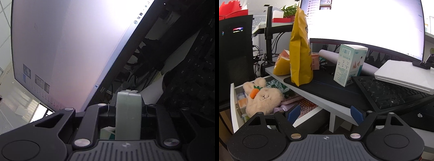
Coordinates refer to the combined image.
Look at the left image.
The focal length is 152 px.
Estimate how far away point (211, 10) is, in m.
0.196
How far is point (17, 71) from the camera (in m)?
0.482
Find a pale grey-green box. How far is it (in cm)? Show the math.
Pixel: (127, 118)
Edges: (115, 115), (141, 116)
Size in the image = sqrt((141 - 115)^2 + (116 - 115)^2) = 26 px
Physical size ≈ 1.5 cm
Distance from the camera = focal length * physical size / size in the image = 152 * 1.5 / 26 = 8.8 cm
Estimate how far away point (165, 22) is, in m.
0.425
